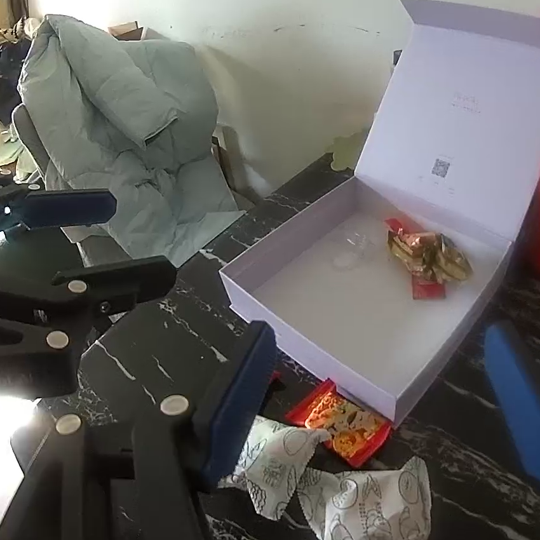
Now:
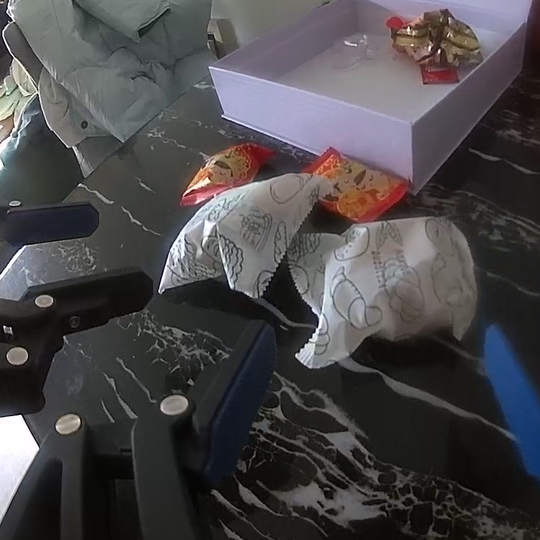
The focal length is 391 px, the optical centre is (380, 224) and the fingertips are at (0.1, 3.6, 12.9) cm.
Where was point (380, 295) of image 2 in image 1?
[364, 537]
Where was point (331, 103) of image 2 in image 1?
[331, 361]
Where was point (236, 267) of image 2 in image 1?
[260, 502]
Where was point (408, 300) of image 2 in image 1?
[382, 539]
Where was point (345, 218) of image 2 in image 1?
[339, 457]
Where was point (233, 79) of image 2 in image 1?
[243, 296]
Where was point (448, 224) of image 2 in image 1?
[417, 466]
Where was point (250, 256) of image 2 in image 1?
[271, 494]
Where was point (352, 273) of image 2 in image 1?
[345, 520]
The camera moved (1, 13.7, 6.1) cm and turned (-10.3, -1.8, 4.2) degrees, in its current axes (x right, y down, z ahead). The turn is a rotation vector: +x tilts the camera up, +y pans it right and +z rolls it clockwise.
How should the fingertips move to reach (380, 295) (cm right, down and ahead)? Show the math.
In image 1: (364, 537)
Lens distortion: too large to triangulate
Depth ≈ 16.9 cm
Right of the camera = (x − centre x) × depth / focal length = (380 − 380) × 16.9 / 391 = 0.0 cm
Down from the camera = (y − centre y) × depth / focal length = (295 − 224) × 16.9 / 391 = 3.1 cm
From the fingertips = (right, down, depth) − fingertips = (0.0, 3.1, 16.9) − (0.1, 3.6, 12.9) = (-0.1, -0.5, 4.0) cm
Is that point where the fingertips would close? no
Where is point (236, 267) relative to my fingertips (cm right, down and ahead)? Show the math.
In image 1: (260, 502)
Lens distortion: too large to triangulate
Depth ≈ 18.7 cm
Right of the camera ≈ -7.3 cm
Down from the camera ≈ 2.2 cm
From the fingertips = (right, down, depth) − fingertips = (-7.3, 2.2, 18.7) − (0.1, 3.6, 12.9) = (-7.4, -1.4, 5.8) cm
Is that point where the fingertips would close? no
